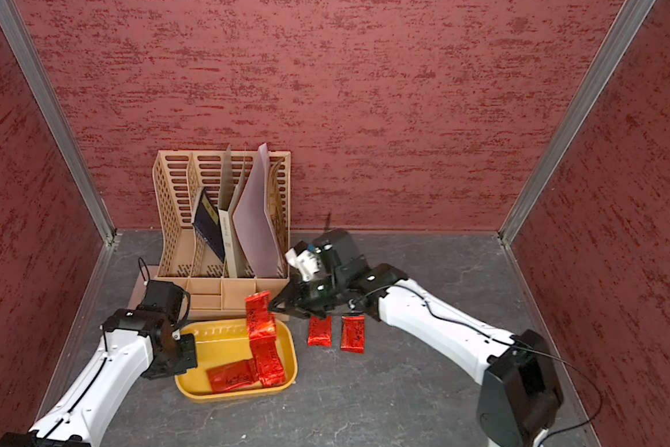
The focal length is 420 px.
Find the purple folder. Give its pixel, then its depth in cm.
(253, 220), 96.7 cm
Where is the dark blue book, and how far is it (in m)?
(207, 220), 1.016 m
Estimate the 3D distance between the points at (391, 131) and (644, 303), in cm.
62.5
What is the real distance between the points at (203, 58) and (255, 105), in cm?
14.7
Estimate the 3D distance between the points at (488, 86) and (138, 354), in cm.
90.7
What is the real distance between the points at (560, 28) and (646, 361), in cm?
67.5
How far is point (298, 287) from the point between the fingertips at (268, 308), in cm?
10.5
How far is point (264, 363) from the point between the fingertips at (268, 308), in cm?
14.1
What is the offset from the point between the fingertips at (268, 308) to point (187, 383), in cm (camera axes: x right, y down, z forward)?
-17.0, 15.7, 3.6
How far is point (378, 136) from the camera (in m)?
1.02
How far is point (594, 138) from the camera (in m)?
0.93
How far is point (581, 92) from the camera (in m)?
0.92
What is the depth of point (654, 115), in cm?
77.5
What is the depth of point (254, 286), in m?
1.00
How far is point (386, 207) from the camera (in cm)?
120.0
